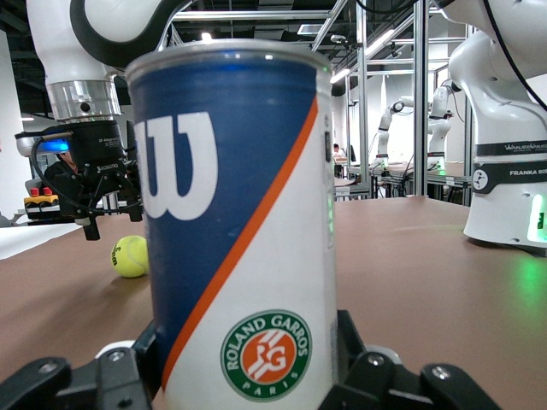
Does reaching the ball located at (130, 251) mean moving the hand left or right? Left
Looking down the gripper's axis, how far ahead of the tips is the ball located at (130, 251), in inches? 14.2in
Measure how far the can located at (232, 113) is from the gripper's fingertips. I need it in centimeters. 11.6cm
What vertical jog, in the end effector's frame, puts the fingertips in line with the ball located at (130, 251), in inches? 1.5in down
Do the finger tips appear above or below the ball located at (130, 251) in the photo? Below
